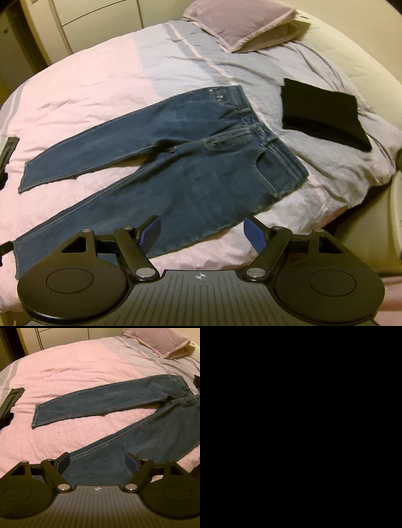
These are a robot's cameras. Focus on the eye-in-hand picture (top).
camera-to-spot at pixel x=255, y=90 distance: 62 centimetres
the folded black garment at x=321, y=115 to the pillow at x=240, y=22 straight line: 63 centimetres
range the spot at pixel x=250, y=127 to the spot at pixel x=255, y=90: 22 centimetres
camera-to-pillow at x=240, y=22 distance: 70 centimetres
depth to the folded black garment at x=321, y=115: 49 centimetres
